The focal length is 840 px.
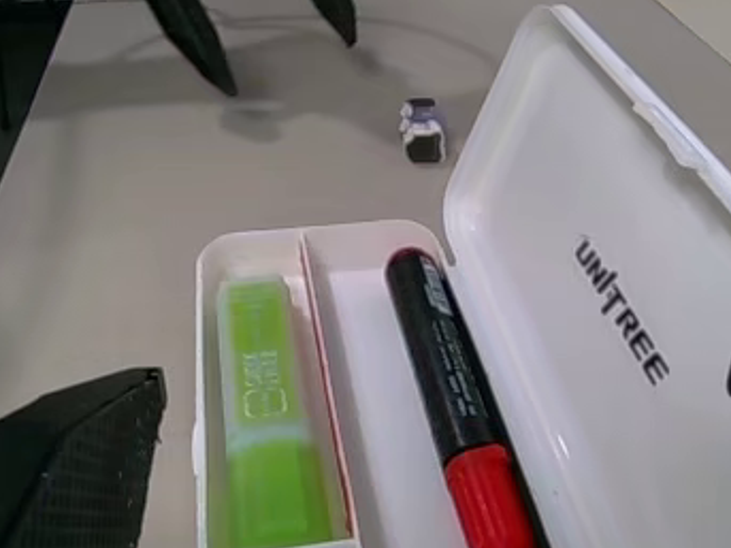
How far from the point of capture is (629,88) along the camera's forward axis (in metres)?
0.166

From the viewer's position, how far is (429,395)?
0.197m

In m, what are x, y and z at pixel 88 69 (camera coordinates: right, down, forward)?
(-0.123, -0.091, 0.382)

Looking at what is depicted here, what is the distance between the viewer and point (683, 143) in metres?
0.142

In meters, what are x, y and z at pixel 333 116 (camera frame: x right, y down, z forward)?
(-0.013, -0.064, 0.350)

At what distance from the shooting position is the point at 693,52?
0.419m

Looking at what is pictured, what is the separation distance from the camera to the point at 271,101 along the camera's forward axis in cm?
36.0

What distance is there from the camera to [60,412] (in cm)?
7.5

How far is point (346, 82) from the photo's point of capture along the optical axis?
1.236ft

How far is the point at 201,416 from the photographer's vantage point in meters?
0.186

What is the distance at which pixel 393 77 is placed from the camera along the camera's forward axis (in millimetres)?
380

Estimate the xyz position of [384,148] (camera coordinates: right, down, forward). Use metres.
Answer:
(0.008, -0.048, 0.329)
